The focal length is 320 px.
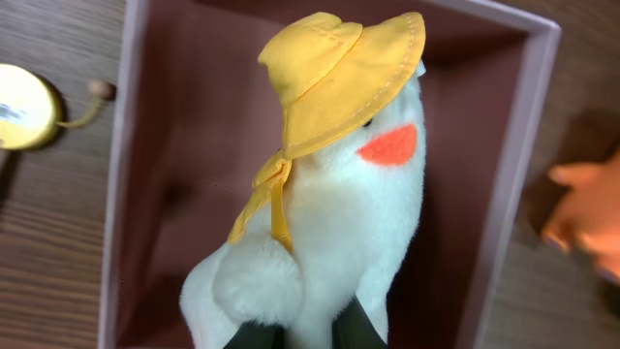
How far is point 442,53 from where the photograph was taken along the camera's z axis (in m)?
0.215

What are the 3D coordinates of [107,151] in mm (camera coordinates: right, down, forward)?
(-136, -16, 209)

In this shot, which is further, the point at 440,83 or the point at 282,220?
the point at 440,83

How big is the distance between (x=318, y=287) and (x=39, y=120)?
21.4cm

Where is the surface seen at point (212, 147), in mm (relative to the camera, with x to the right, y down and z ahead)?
(-68, -19, 219)

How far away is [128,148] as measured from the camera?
0.133 m

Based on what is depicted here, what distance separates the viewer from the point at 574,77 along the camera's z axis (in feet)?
0.884

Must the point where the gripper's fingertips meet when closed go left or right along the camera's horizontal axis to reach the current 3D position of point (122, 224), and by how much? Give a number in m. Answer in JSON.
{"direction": "left", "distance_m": 0.080}

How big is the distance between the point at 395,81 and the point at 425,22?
4.80 inches

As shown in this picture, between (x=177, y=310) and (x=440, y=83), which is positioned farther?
(x=440, y=83)

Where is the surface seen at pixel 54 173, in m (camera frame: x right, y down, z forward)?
(-0.168, -0.002, 0.204)

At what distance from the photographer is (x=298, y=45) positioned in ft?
0.290

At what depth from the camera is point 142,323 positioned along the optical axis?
0.160 m

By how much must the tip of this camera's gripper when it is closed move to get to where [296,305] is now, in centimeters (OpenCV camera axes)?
(-0.2, -0.6, -2.8)

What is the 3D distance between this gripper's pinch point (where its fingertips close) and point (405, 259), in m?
0.187

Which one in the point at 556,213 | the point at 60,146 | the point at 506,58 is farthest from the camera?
the point at 556,213

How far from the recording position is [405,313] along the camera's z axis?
0.233 meters

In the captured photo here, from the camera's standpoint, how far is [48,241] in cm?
20.9

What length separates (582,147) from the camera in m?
0.280

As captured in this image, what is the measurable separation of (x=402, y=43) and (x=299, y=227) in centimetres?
5.5

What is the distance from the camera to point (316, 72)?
86mm

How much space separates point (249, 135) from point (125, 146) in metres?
0.100

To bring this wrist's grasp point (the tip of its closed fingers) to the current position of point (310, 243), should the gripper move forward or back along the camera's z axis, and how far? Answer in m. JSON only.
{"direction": "back", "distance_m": 0.021}

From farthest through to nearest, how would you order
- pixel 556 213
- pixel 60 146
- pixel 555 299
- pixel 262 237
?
pixel 555 299 → pixel 556 213 → pixel 60 146 → pixel 262 237

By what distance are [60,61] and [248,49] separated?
0.118 m

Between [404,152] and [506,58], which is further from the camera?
[506,58]

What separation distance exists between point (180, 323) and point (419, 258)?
169mm
